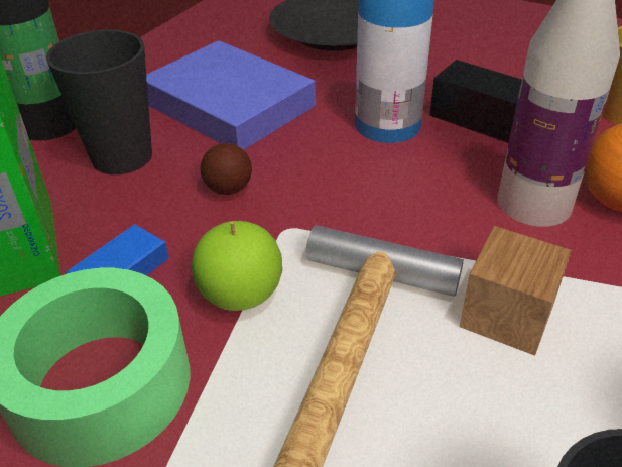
> Let me know the depth of the cup seen at (106,97). No need to be exact.
525 millimeters.
> The cup seen at (106,97) from the ball seen at (226,168), distance? No need to be exact.
110 millimeters.
> What depth would a depth sensor at the camera report for the ball seen at (226,168)? No need to be exact.
532 millimeters.
> Does pixel (115,363) lie farther from the camera than pixel (403,197)? (Y/N)
N.
